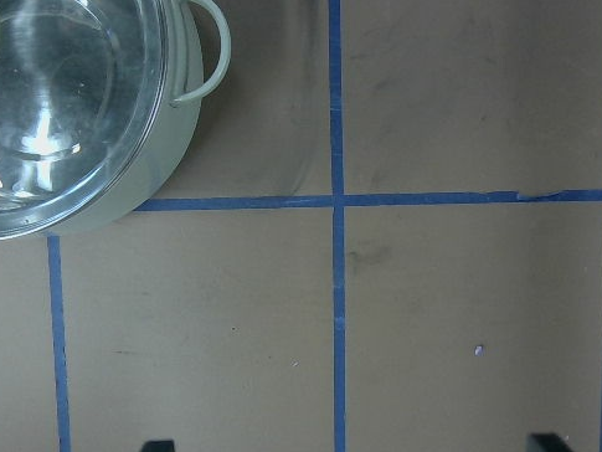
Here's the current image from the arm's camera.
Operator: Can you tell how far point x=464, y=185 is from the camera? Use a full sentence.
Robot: Judging by eye, point x=464, y=185 is 48.8 centimeters from the camera.
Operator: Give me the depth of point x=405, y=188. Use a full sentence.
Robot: Point x=405, y=188 appears at a camera distance of 48.8 centimeters.
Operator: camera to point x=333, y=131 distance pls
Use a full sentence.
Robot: The estimated depth of point x=333, y=131 from the camera is 48.4 centimeters.
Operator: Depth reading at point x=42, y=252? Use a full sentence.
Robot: The distance between the lens and point x=42, y=252 is 49.4 centimeters.
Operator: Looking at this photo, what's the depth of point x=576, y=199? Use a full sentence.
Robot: Point x=576, y=199 has a depth from the camera of 48.9 centimeters.
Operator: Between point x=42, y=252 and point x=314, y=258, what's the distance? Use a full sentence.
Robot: A straight line from point x=42, y=252 to point x=314, y=258 would be 23.3 centimeters long.
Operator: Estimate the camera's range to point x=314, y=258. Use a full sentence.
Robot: From the viewpoint of this photo, point x=314, y=258 is 49.4 centimeters away.
